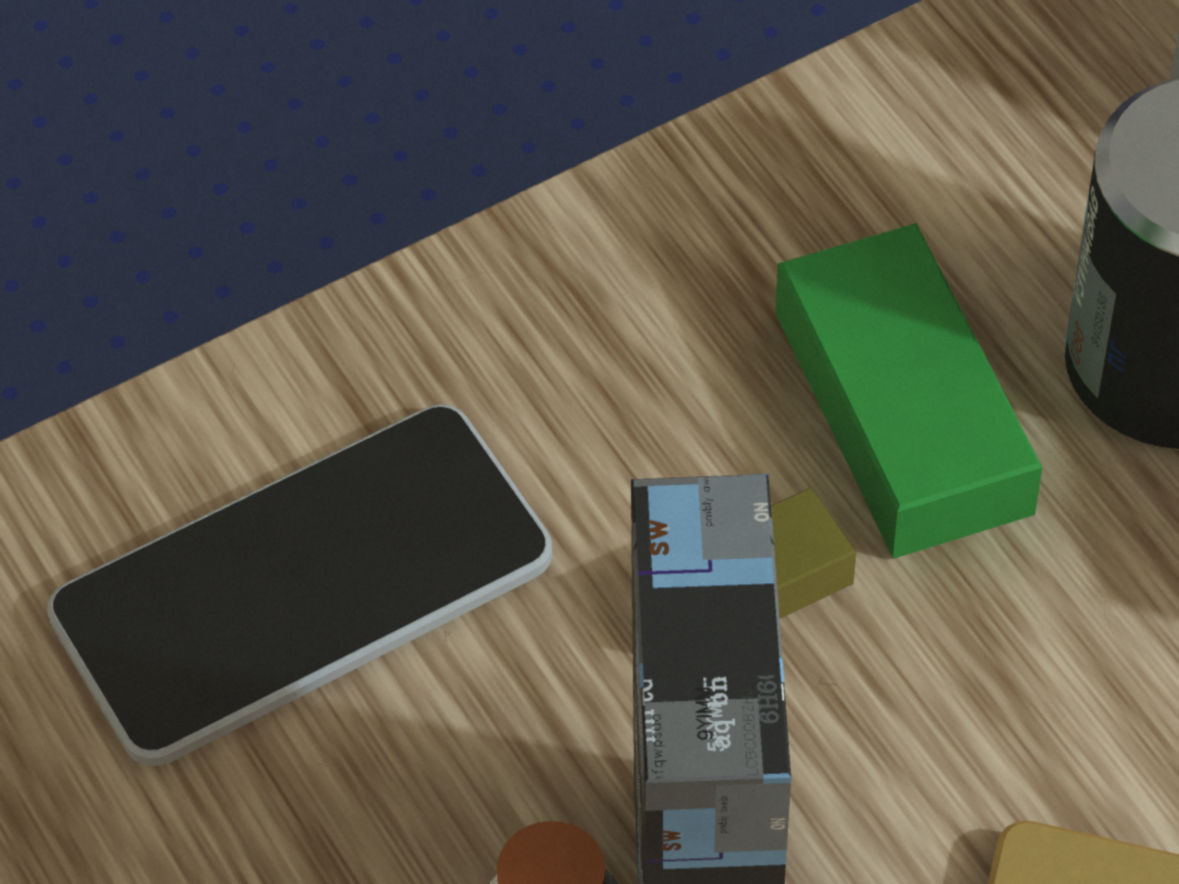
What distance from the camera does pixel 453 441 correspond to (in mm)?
1182

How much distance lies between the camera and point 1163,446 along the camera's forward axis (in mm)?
1179

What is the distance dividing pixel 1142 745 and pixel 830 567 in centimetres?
11.2

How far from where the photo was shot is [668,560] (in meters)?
0.96

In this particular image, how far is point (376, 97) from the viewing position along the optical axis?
2064 mm

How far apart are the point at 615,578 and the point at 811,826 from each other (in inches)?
4.29

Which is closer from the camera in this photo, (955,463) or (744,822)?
(744,822)

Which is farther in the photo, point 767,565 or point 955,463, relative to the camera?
point 955,463

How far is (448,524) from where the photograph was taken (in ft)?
3.82

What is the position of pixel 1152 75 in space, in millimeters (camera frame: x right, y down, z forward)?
(200, -130, 1277)

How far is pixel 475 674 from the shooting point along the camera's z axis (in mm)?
1141

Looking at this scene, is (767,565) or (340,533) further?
(340,533)

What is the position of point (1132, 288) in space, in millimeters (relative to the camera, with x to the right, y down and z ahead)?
(169, -48, 1123)

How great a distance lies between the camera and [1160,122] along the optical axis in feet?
3.68

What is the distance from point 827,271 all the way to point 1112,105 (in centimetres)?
14.5

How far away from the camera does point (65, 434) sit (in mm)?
1196

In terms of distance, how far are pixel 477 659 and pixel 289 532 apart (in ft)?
0.25
